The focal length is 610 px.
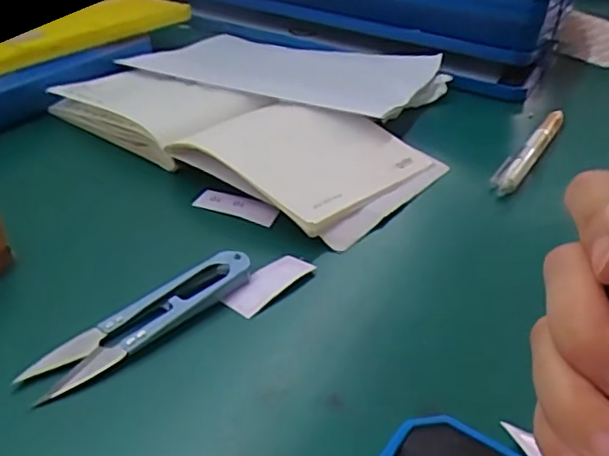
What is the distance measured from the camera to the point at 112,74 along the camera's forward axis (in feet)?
1.451

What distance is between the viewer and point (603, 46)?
24.88 inches

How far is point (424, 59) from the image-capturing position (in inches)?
20.63

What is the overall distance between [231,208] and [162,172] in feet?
0.207

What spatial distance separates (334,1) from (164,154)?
0.980 ft

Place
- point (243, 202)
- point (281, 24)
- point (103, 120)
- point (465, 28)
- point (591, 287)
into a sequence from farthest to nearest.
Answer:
point (281, 24)
point (465, 28)
point (103, 120)
point (243, 202)
point (591, 287)

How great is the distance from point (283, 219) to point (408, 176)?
9.9cm

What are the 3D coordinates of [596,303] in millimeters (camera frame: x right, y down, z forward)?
(75, 19, 156)

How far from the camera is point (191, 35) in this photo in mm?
637

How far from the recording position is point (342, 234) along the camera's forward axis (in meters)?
0.312

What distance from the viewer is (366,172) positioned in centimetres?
35.4

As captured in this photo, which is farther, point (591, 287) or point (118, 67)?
point (118, 67)

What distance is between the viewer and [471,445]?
7.88 inches

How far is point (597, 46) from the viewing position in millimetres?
633

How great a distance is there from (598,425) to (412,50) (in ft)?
1.416

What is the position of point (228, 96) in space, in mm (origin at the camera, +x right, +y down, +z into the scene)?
(-54, -94, 433)

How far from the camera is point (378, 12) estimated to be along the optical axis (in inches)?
22.23

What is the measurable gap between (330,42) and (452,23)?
4.83 inches

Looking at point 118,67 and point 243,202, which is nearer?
point 243,202

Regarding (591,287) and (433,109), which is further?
(433,109)

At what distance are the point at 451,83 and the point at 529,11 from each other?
0.300 feet

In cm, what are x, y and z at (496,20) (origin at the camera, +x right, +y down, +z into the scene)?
(16.4, -17.7, 51.8)

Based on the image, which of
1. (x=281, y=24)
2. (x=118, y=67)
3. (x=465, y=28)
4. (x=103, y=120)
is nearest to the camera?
(x=103, y=120)
